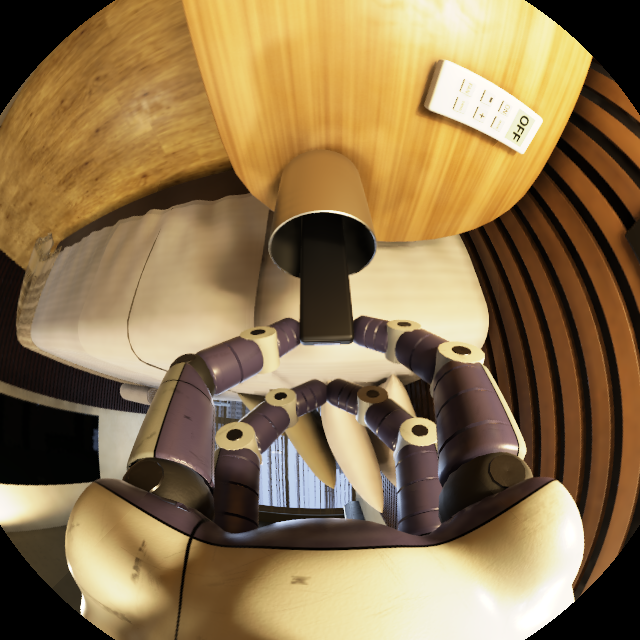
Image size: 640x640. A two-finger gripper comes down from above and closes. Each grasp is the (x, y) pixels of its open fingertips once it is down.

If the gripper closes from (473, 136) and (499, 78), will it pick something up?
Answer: Yes

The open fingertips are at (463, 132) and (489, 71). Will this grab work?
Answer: Yes

